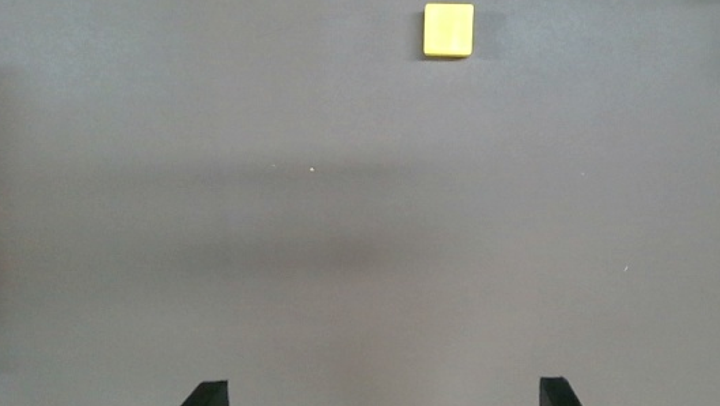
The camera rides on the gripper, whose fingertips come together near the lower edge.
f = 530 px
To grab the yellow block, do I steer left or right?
right
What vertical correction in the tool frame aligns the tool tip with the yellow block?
up by 18 centimeters
